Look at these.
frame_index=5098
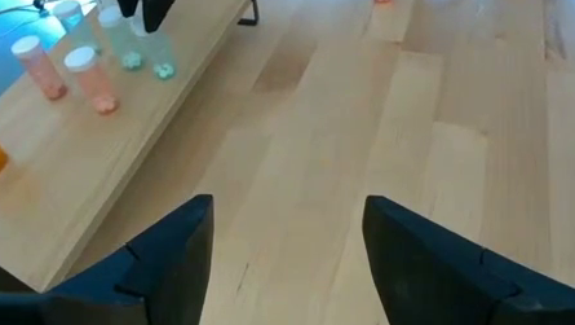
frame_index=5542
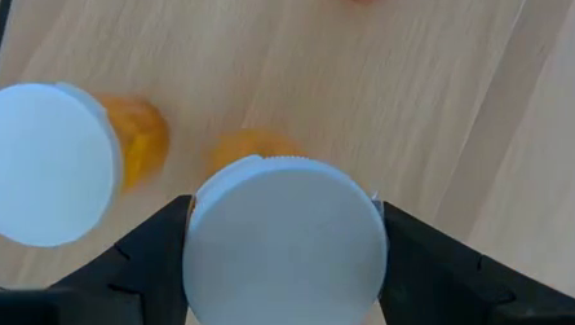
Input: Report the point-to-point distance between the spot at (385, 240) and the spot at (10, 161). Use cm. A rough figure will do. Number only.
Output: 10
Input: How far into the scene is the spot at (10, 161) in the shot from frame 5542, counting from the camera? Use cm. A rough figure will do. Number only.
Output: 11
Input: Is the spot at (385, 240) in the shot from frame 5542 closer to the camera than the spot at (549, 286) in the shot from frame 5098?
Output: No.
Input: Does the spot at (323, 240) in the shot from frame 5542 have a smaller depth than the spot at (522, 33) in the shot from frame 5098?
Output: Yes.
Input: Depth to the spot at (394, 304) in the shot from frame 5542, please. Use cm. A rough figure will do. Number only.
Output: 9
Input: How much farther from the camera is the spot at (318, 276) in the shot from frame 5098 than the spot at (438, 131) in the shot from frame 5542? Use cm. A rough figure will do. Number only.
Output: 14
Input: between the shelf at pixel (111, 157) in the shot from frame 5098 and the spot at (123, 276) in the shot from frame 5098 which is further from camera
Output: shelf at pixel (111, 157) in the shot from frame 5098
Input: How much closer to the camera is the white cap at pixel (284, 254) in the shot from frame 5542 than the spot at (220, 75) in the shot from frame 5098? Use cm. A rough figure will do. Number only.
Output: 39
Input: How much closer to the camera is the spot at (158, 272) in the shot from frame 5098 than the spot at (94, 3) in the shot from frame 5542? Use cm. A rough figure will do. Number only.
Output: 10
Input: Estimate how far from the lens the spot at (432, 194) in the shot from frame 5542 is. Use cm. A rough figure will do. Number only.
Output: 18
